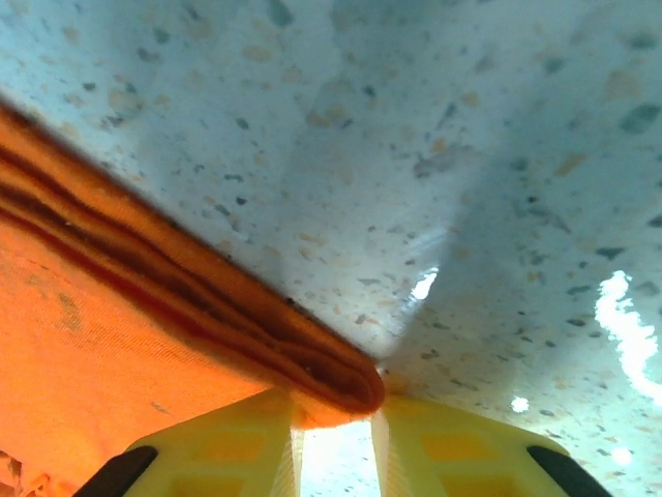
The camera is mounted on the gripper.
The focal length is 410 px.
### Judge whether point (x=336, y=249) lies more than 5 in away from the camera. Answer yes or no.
No.

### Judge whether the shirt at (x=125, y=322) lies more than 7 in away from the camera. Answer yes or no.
No.

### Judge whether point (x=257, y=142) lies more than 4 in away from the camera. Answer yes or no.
No.

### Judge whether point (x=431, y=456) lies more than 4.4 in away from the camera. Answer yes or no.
No.

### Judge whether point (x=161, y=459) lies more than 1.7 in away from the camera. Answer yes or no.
Yes.

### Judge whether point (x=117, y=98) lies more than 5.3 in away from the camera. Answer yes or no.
No.

